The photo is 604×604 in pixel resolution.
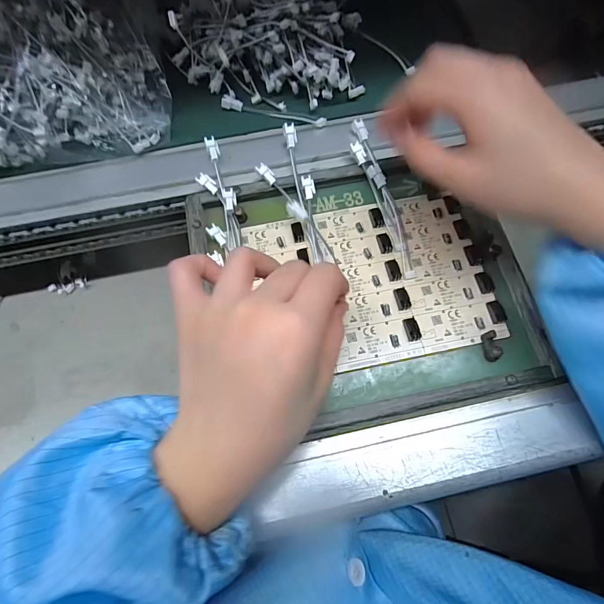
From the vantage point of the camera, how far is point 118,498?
0.156m

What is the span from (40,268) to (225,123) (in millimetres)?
310

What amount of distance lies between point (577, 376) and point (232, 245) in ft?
0.819

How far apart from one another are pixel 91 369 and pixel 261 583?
10.45 inches

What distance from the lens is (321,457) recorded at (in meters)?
0.244

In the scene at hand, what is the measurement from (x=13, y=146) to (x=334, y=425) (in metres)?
0.347

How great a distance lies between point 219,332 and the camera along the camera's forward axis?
18.2 cm

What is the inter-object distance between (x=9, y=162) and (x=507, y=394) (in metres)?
0.444

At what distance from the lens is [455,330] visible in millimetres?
283

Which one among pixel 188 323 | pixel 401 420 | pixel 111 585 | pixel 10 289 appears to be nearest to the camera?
pixel 111 585

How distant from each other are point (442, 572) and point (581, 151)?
11.66 inches

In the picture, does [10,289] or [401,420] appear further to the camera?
[10,289]

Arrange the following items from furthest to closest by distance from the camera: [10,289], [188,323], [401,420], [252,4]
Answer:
[10,289] > [252,4] > [401,420] > [188,323]

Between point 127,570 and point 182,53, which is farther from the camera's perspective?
point 182,53

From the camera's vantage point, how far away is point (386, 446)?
24.7 centimetres

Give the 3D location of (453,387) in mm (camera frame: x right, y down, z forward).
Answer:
(103, 59, 261)

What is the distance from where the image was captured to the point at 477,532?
0.894 meters

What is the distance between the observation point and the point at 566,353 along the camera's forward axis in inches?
9.00

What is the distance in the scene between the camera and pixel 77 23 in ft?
1.020

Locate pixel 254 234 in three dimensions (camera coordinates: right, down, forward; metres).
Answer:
(-0.039, -0.055, 0.312)

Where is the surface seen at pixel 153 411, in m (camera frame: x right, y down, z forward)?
(-0.085, 0.062, 0.218)

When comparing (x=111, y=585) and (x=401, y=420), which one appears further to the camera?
(x=401, y=420)

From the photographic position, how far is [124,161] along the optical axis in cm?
33.6
